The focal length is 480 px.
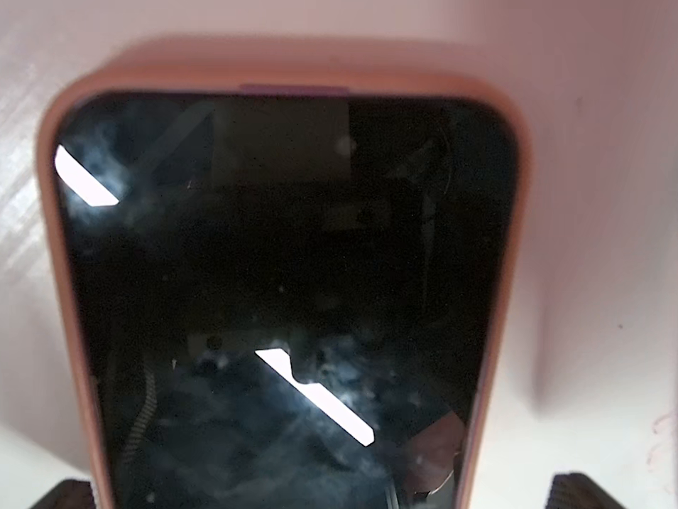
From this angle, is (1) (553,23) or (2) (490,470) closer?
(1) (553,23)

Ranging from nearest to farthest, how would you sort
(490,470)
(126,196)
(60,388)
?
(126,196) < (60,388) < (490,470)

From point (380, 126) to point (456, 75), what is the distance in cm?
1.6

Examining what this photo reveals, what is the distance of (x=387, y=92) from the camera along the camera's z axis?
0.08m

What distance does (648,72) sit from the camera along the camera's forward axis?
8.2 cm

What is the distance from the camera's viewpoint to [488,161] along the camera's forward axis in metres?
0.08

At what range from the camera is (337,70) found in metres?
0.07

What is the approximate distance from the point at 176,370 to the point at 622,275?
8.8 cm

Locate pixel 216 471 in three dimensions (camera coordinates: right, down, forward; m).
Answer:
(-0.024, 0.039, 0.094)

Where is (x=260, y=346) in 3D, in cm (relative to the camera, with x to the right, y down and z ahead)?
(-1.4, 1.5, 8.4)

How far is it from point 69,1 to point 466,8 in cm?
5.9

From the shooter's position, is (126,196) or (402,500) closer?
(126,196)

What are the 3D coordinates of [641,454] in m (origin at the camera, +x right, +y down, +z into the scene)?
(0.073, 0.045, 0.121)

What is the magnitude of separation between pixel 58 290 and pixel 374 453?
64 millimetres

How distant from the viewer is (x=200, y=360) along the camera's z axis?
0.275 feet

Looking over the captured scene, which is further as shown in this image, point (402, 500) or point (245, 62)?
point (402, 500)

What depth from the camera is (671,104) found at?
0.09 m

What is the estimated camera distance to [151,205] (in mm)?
73

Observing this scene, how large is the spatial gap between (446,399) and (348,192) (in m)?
0.04

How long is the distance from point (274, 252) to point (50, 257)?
0.04 m

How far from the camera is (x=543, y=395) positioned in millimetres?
109

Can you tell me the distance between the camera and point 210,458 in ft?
0.30

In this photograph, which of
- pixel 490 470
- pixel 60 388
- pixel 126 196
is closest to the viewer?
pixel 126 196
